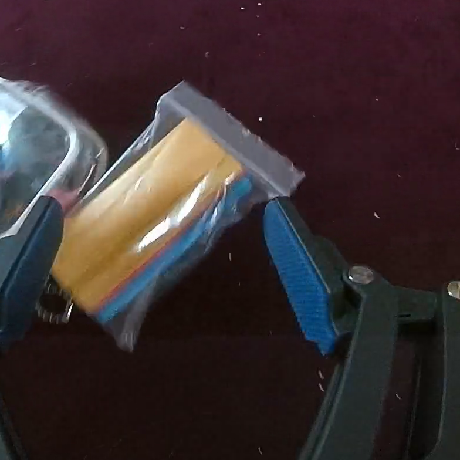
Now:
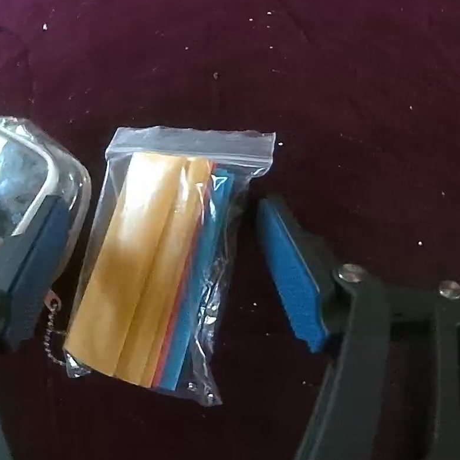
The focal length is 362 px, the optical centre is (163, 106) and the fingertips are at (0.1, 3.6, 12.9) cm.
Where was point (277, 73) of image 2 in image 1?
[262, 57]
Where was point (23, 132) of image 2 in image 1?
[43, 100]
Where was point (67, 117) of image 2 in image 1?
[67, 80]
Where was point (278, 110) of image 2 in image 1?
[260, 89]
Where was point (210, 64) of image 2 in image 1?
[202, 44]
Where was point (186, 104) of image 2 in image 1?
[178, 78]
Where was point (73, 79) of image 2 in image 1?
[72, 47]
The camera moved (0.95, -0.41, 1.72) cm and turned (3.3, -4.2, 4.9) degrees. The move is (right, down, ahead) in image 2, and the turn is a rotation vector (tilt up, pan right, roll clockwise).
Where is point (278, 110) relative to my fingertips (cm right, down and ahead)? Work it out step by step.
In image 1: (260, 89)
Lens distortion: small
Corrected for the turn = (260, 89) rotated by (-3.3, 4.2, -4.9) degrees = (288, 100)
Disparity in x = 288 - 278 = 10 px
Pixels from centre = 288 - 163 = 125 px
Depth = (focal length * move right - pixels from centre * move ahead) / disparity = (362 * 0.95 - 125 * 1.72) / 10 = (343.9 - 215) / 10 = 128.9 / 10 = 12.9 cm
Right of the camera ≈ 4.3 cm
Down from the camera ≈ 0.1 cm
From the fingertips = (right, down, depth) - fingertips = (4.3, 0.1, 12.9) - (0.1, 3.6, 12.9) = (4.2, -3.5, 0.0) cm
Would the fingertips close on that exact spot? no
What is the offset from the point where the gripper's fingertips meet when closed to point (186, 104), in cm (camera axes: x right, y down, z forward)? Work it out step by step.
In image 1: (178, 78)
Lens distortion: small
Corrected for the turn = (178, 78) rotated by (-3.3, 4.2, -4.9) degrees = (203, 96)
Disparity in x = 203 - 186 = 17 px
Pixels from centre = 203 - 163 = 40 px
Depth = (focal length * move right - pixels from centre * move ahead) / disparity = (362 * 0.95 - 40 * 1.72) / 17 = (343.9 - 68.8) / 17 = 275.1 / 17 = 16.2 cm
Right of the camera = (x - centre x) * depth / focal length = (186 - 163) * 16.2 / 362 = 1.0 cm
Down from the camera = (y - centre y) * depth / focal length = (104 - 106) * 16.2 / 362 = -0.1 cm
From the fingertips = (right, down, depth) - fingertips = (1.0, -0.1, 16.2) - (0.1, 3.6, 12.9) = (0.9, -3.7, 3.3) cm
Would the fingertips close on that exact spot? no
